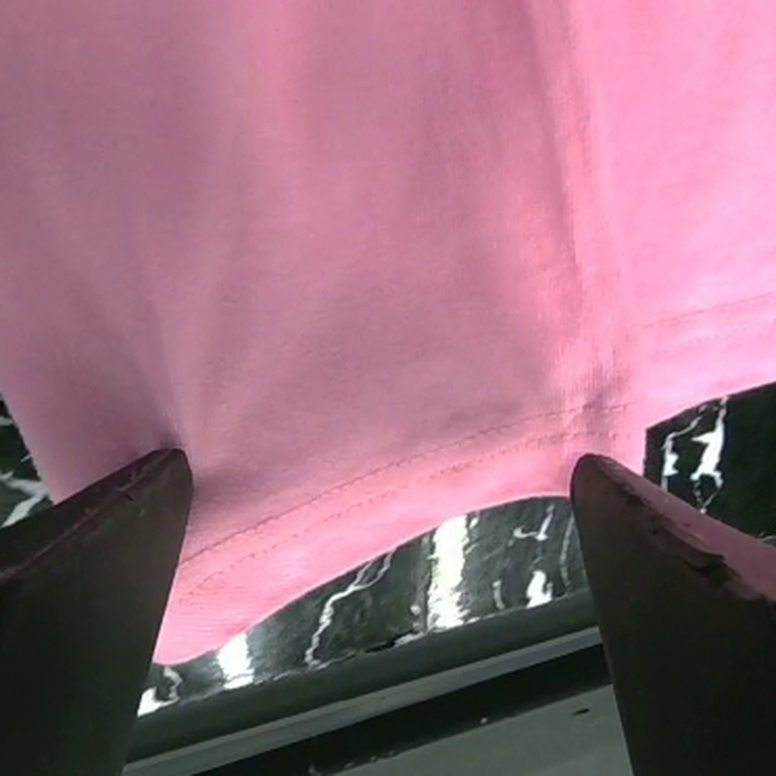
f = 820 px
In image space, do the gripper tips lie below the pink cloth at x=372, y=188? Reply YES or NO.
YES

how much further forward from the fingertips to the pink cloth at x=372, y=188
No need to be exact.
3 centimeters

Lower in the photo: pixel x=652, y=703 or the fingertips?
pixel x=652, y=703

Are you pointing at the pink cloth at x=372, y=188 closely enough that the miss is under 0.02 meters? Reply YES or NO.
NO

